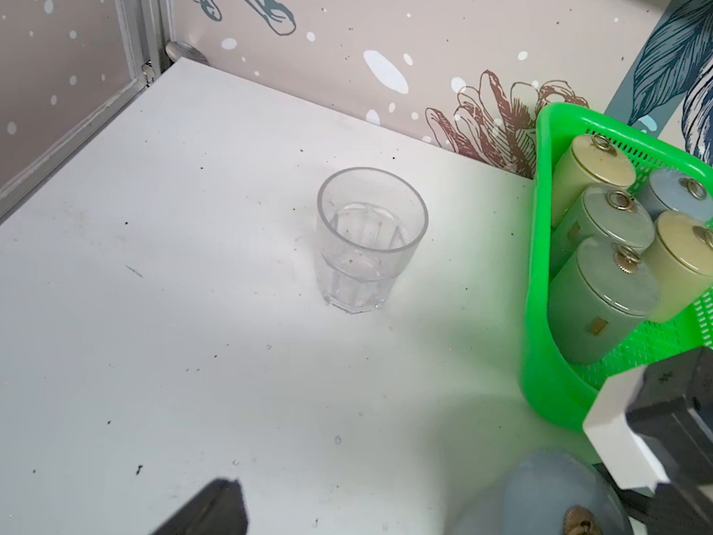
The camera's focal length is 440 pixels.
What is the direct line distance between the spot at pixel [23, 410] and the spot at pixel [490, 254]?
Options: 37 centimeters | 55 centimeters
37 centimeters
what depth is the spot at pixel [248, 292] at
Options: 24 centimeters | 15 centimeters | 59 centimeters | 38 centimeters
38 centimeters
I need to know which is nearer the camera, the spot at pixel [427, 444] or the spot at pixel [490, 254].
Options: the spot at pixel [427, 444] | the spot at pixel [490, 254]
the spot at pixel [427, 444]
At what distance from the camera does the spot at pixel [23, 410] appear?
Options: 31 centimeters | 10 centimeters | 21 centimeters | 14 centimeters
31 centimeters
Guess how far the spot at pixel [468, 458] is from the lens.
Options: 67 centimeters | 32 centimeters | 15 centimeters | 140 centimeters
32 centimeters
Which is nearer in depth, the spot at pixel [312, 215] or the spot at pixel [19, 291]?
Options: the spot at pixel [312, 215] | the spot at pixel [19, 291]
the spot at pixel [19, 291]
